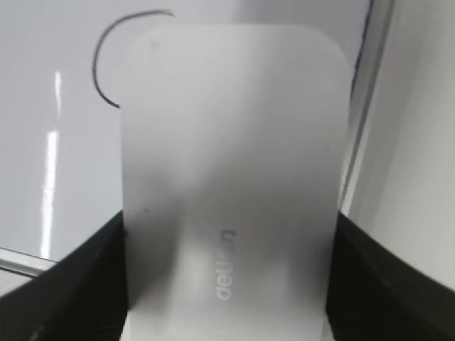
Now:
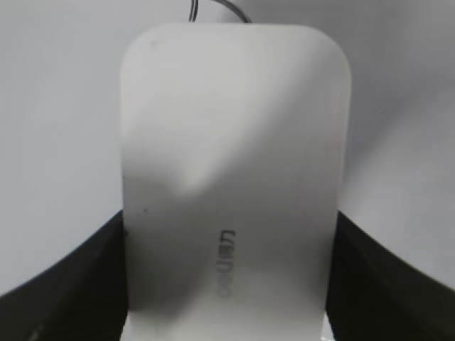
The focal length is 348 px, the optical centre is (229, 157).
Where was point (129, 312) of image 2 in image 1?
moved
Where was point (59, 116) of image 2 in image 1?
out of view
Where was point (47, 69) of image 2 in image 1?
out of view
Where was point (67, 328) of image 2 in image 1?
on the gripper
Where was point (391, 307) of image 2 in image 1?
on the gripper
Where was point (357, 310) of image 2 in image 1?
on the gripper
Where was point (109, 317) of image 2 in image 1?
on the gripper
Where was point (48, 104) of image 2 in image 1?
out of view
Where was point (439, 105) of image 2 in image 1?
out of view
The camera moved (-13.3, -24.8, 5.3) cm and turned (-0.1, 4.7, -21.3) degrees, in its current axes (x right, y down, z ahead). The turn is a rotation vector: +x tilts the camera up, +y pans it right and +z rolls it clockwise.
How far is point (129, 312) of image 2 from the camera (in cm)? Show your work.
Same point in image 1: it moved, so can't triangulate
Depth by eye ≈ 10.2 cm
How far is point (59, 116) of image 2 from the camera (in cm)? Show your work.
Same point in image 1: out of view, so can't triangulate
Depth by eye ≈ 20.8 cm
